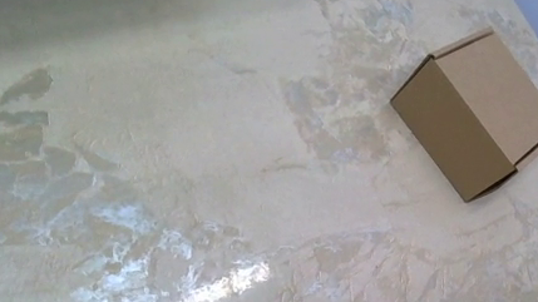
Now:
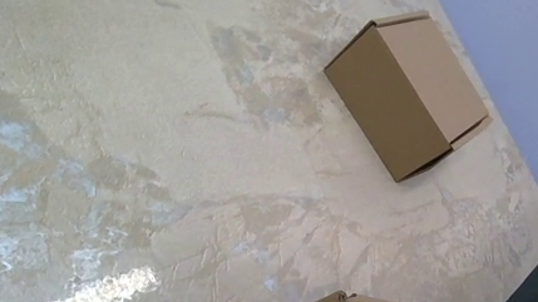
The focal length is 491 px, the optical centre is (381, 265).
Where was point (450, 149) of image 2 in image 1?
[515, 170]
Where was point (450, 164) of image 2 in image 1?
[525, 174]
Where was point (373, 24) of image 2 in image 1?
[431, 57]
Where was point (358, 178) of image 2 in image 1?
[425, 205]
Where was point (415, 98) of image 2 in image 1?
[477, 124]
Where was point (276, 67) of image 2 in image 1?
[343, 108]
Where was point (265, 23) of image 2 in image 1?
[332, 67]
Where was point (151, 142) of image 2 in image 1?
[234, 202]
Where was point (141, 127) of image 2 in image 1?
[226, 190]
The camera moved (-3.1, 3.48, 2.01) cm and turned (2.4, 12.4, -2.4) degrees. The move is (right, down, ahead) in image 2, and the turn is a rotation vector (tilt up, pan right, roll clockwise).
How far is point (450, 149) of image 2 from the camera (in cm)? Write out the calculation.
In image 1: (515, 170)
Lens distortion: small
With the camera's turn undone = (515, 170) rotated by (-2.4, -12.4, 2.4) degrees = (408, 197)
Parallax in y = 197 − 149 = 48 px
Pixels from centre = 197 − 265 = -68 px
Depth = (focal length × move down − pixels from centre × move ahead) / parallax = (491 × 3.48 − (-68) × 2.01) / 48 = (1708.68 − (-136.68)) / 48 = 1845.36 / 48 = 38.4 cm
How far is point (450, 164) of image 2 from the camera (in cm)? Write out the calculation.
In image 1: (525, 174)
Lens distortion: small
With the camera's turn undone = (525, 174) rotated by (-2.4, -12.4, 2.4) degrees = (417, 202)
Parallax in y = 202 − 164 = 38 px
Pixels from centre = 202 − 265 = -63 px
Depth = (focal length × move down − pixels from centre × move ahead) / parallax = (491 × 3.48 − (-63) × 2.01) / 38 = (1708.68 − (-126.63)) / 38 = 1835.31 / 38 = 48.3 cm
